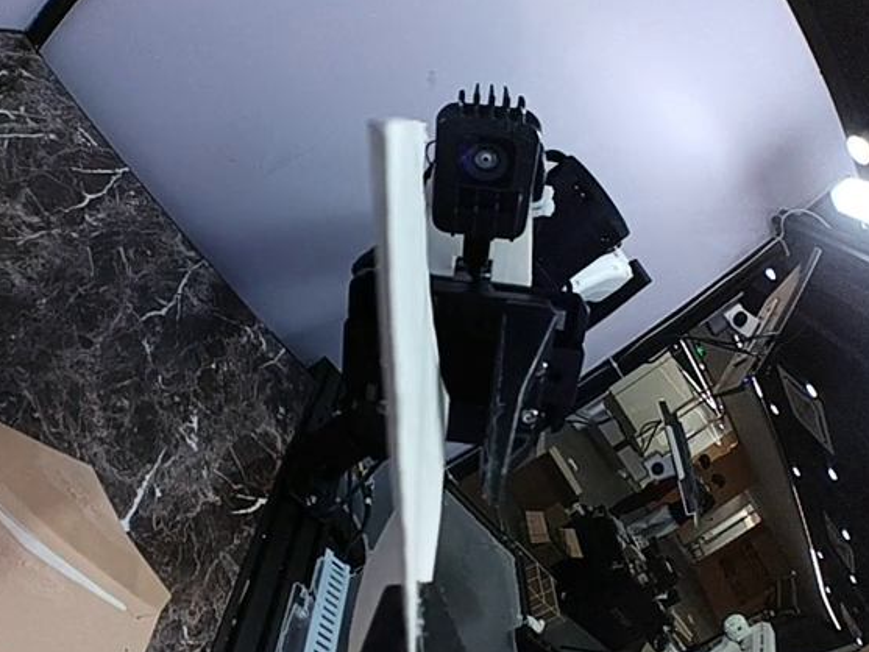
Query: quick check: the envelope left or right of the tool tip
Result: Left
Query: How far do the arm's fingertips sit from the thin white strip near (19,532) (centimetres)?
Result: 32.7 cm
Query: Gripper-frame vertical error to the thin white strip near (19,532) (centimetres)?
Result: Down: 15.4 cm
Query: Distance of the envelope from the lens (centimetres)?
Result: 26.6 cm
